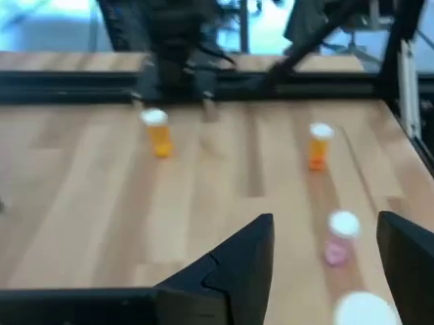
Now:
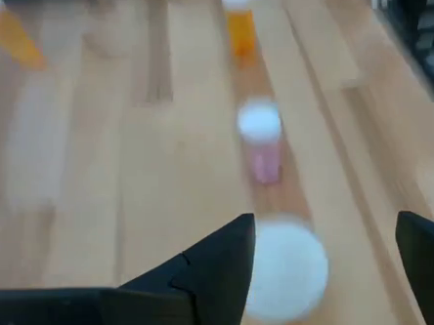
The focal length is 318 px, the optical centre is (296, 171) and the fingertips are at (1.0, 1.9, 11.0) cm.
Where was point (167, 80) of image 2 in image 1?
[260, 179]
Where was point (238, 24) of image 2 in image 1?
[317, 147]
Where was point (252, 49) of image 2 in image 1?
[323, 165]
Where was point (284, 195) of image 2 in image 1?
[347, 275]
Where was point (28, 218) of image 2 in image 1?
[164, 268]
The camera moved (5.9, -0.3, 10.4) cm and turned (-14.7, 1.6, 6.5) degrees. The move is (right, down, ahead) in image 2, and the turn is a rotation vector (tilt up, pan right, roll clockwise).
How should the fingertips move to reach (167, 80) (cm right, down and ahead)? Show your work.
Same point in image 1: (260, 179)
Lens distortion: small
Without the rotation = (260, 179) rotated by (14.7, -1.6, -6.5) degrees = (246, 101)
Shift in x = 246 − 167 = 79 px
Pixels from centre = 246 − 296 = -50 px
Depth = (focal length × move right − pixels from centre × move ahead) / shift = (318 × 5.9 − (-50) × 10.4) / 79 = (1876.2 − (-520)) / 79 = 2396.2 / 79 = 30.3 cm
Right of the camera = (x − centre x) × depth / focal length = (167 − 296) × 30.3 / 318 = -12.3 cm
Down from the camera = (y − centre y) × depth / focal length = (80 − 171) × 30.3 / 318 = -8.7 cm
From the fingertips = (right, down, depth) − fingertips = (-12.3, -8.7, 30.3) − (1.0, 1.9, 11.0) = (-13.3, -10.6, 19.3) cm
Is that point where the fingertips would close? no
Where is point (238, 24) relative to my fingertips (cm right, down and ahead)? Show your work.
Same point in image 1: (317, 147)
Lens distortion: small
Without the rotation = (317, 147) rotated by (14.7, -1.6, -6.5) degrees = (301, 60)
Shift in x = 301 − 238 = 63 px
Pixels from centre = 301 − 296 = 5 px
Depth = (focal length × move right − pixels from centre × move ahead) / shift = (318 × 5.9 − 5 × 10.4) / 63 = (1876.2 − 52) / 63 = 1824.2 / 63 = 29.0 cm
Right of the camera = (x − centre x) × depth / focal length = (238 − 296) × 29.0 / 318 = -5.3 cm
Down from the camera = (y − centre y) × depth / focal length = (24 − 171) × 29.0 / 318 = -13.4 cm
From the fingertips = (right, down, depth) − fingertips = (-5.3, -13.4, 29.0) − (1.0, 1.9, 11.0) = (-6.3, -15.3, 18.0) cm
Is that point where the fingertips would close? no
